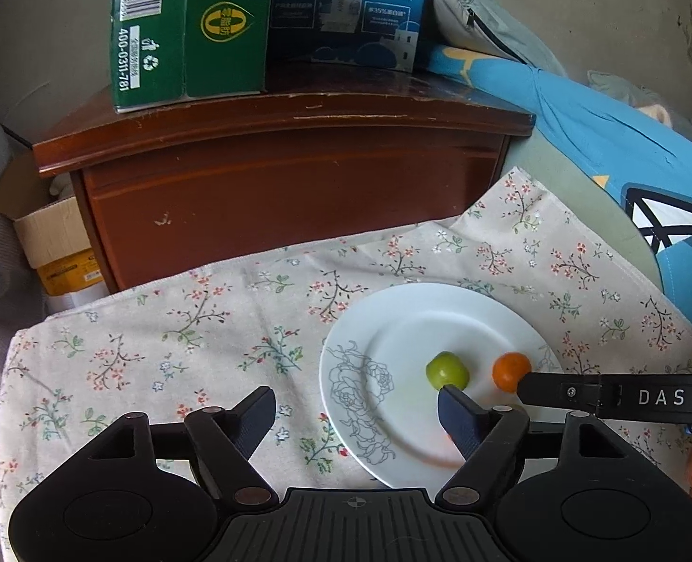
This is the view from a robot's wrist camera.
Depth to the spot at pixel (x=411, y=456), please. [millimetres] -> 205 millimetres
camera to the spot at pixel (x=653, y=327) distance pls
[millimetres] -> 250 millimetres
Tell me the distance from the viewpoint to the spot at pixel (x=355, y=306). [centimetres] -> 29.5 centimetres
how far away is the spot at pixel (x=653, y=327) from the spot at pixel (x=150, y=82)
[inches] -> 18.7 inches
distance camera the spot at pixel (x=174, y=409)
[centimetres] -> 22.1 centimetres
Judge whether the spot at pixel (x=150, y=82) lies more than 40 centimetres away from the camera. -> no
